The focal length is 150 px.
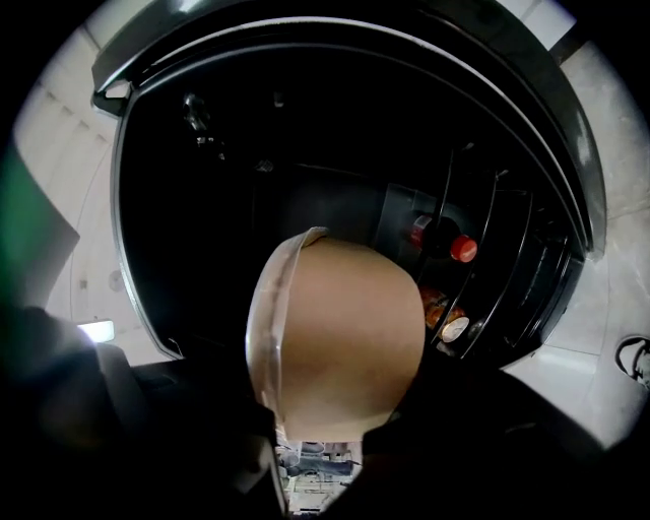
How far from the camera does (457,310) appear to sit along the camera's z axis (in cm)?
21.8

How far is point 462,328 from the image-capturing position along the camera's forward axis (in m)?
0.21

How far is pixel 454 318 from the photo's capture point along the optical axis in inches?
8.29

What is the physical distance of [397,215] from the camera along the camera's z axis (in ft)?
1.18

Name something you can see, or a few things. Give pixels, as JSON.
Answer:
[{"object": "container", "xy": [340, 339]}]

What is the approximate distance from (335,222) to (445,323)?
0.34m

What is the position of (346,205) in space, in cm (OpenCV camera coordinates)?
(5.0, -14.8, 38.9)

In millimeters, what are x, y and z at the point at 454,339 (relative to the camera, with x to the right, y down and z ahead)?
(233, 143, 219)

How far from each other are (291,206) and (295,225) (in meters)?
0.05

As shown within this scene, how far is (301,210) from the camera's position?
400 mm

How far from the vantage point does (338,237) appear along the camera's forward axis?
423 mm

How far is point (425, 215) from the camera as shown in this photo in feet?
0.68

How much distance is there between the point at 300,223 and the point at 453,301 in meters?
0.38

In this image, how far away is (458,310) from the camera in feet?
0.71
